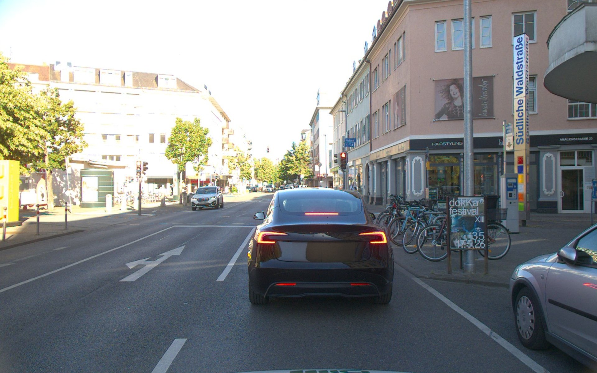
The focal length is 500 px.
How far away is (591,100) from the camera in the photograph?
14.2 m

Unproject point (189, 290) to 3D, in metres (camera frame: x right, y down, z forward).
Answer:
(-1.65, 1.48, 7.26)

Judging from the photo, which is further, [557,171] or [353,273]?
[557,171]

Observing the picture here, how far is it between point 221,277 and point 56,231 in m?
12.5

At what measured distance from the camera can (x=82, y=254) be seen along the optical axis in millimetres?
11778

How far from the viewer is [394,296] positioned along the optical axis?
629 centimetres

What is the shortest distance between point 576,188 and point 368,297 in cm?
2496

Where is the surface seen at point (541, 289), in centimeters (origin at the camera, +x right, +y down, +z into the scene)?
(219, 93, 461)

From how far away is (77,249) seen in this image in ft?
42.5

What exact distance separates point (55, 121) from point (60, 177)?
8.79m

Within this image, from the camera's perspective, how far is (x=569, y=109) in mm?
25069

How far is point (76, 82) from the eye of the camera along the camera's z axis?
77.8 m

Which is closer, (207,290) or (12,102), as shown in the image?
(207,290)

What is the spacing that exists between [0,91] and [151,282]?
16.4 m

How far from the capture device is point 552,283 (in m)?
4.44

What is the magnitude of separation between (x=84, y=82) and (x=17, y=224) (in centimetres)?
6506

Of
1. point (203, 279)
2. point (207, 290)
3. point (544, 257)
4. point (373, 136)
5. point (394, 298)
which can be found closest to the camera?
point (544, 257)

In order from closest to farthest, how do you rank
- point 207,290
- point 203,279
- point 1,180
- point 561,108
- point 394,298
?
1. point 394,298
2. point 207,290
3. point 203,279
4. point 1,180
5. point 561,108

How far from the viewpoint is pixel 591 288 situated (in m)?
3.82

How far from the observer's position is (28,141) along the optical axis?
2034 centimetres

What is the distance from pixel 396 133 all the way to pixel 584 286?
2751 cm

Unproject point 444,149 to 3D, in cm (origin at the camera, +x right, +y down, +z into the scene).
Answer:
(755, -175, 2686)
